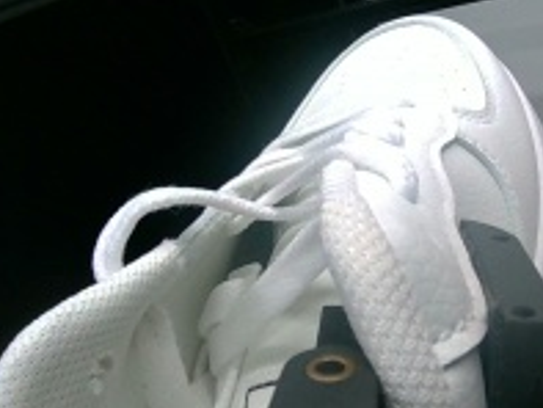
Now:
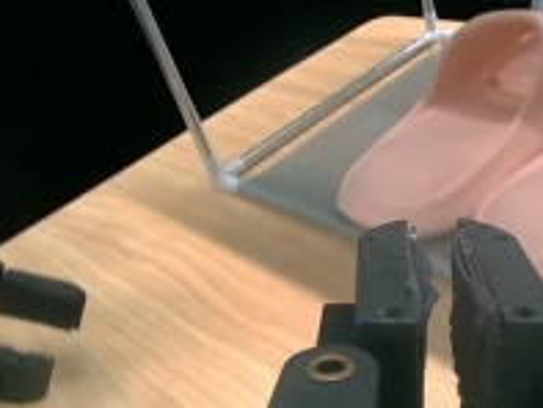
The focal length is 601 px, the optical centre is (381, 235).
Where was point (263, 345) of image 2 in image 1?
out of view
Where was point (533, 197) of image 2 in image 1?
out of view
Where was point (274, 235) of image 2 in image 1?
out of view
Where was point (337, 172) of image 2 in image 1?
out of view
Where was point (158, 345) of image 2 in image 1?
out of view
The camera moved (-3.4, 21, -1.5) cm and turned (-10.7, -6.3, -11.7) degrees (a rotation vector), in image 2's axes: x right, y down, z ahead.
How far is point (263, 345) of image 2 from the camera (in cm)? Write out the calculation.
Match in image 1: out of view, so can't triangulate
Depth by eye ≈ 31.2 cm
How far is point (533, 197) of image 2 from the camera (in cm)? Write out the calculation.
Match in image 1: out of view, so can't triangulate
Depth by eye ≈ 30.2 cm
